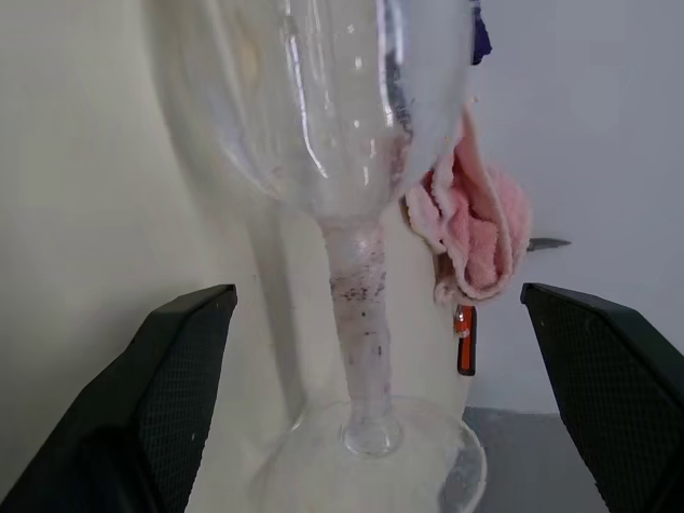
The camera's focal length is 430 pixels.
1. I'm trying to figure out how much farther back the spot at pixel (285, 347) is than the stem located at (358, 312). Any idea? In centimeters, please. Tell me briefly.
Roughly 5.2 cm.
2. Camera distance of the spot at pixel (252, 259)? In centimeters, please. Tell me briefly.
Roughly 14.2 cm from the viewpoint.
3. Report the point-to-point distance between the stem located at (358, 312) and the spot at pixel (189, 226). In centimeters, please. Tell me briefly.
About 5.1 cm.
